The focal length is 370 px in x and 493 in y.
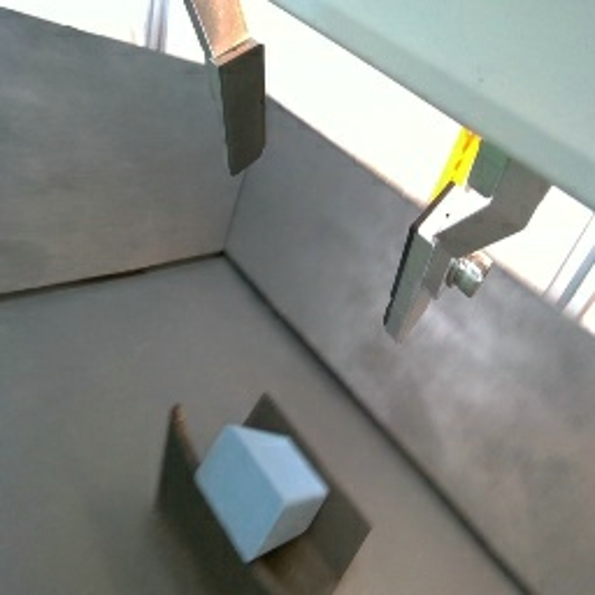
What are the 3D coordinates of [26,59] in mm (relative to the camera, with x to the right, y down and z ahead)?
(-260, -178, 356)

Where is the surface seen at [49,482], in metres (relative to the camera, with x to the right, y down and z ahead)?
(-0.165, 0.094, 0.248)

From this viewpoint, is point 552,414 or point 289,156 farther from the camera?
point 289,156

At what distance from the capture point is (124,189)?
41.7 cm

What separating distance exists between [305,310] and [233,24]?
1.128 ft

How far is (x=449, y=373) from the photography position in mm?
395

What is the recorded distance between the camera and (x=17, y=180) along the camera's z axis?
34.3 centimetres

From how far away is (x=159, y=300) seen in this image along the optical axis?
1.352 ft

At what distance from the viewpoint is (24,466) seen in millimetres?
249

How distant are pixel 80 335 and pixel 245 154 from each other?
0.270 m

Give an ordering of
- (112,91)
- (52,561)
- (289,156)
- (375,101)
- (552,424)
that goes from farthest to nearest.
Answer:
(375,101) > (289,156) > (112,91) > (552,424) > (52,561)

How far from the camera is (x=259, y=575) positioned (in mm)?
196

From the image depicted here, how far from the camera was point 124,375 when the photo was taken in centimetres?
32.9

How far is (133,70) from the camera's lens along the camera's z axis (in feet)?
1.428

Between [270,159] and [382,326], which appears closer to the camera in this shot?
[382,326]

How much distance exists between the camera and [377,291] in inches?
17.49

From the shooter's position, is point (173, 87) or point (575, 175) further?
point (173, 87)

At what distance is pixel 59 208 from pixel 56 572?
263 millimetres

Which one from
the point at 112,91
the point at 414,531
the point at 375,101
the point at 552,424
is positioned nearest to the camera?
the point at 414,531

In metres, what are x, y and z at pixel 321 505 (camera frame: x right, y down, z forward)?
(0.024, 0.120, 0.282)

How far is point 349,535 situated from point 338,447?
9.4 centimetres

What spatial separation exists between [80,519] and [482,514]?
0.345 meters

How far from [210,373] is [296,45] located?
1.750ft
